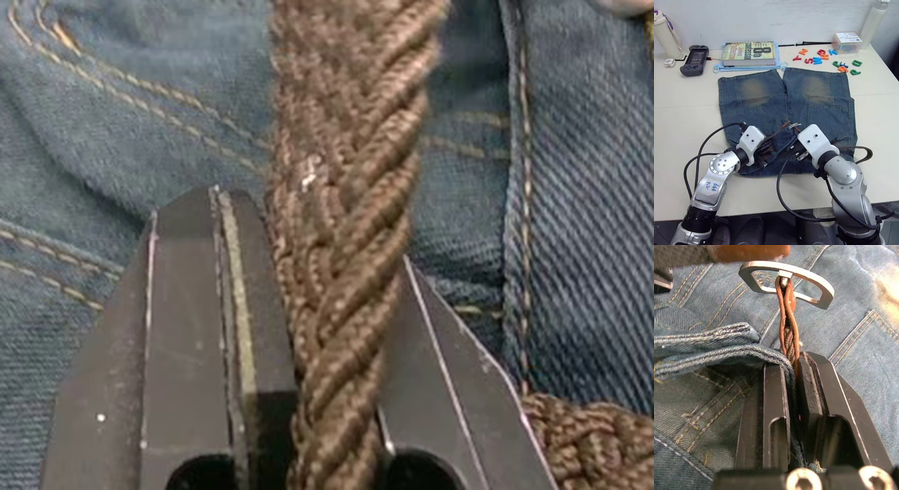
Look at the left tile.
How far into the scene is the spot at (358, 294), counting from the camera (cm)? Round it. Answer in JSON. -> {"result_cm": 6}
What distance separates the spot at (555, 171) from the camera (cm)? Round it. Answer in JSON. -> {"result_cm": 11}
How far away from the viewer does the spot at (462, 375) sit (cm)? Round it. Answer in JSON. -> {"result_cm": 7}
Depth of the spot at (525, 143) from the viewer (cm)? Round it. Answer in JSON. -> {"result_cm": 12}
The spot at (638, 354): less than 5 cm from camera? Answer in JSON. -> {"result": false}
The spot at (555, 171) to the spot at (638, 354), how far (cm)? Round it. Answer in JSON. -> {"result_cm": 3}
